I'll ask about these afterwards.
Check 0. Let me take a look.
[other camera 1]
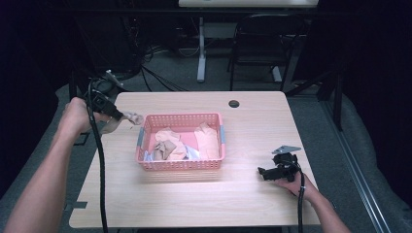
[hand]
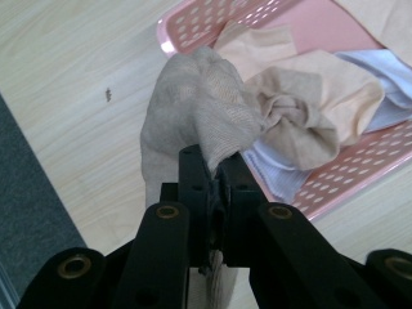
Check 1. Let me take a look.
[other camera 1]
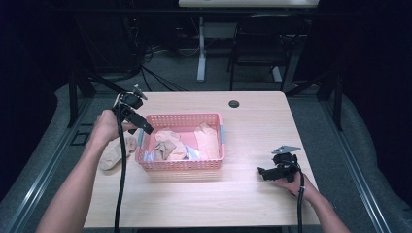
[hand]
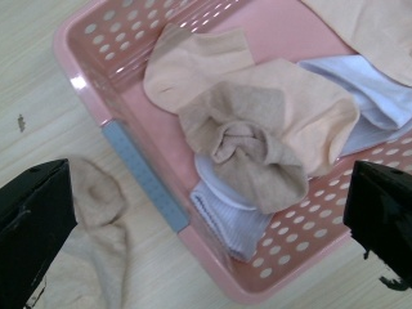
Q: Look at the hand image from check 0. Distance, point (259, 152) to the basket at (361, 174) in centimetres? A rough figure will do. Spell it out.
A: Nine centimetres
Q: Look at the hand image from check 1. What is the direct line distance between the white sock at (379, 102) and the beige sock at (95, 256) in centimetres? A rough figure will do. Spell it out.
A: Twenty-seven centimetres
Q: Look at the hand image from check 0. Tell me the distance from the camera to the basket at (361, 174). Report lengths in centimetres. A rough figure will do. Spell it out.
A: Twenty-five centimetres
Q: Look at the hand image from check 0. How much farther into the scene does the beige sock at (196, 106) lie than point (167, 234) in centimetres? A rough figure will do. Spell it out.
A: Six centimetres
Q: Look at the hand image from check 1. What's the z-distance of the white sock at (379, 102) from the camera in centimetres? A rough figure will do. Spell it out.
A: Twenty-three centimetres
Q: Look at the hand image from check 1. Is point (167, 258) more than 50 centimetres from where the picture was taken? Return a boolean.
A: False
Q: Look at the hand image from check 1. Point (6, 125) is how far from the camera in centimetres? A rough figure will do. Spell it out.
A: Twenty-four centimetres
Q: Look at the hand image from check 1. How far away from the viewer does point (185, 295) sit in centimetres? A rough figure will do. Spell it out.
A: Twenty-six centimetres
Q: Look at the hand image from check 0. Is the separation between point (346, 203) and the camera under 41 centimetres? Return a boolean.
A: True
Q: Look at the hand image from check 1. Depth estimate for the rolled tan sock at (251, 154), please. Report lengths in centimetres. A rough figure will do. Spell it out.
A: Twenty-one centimetres
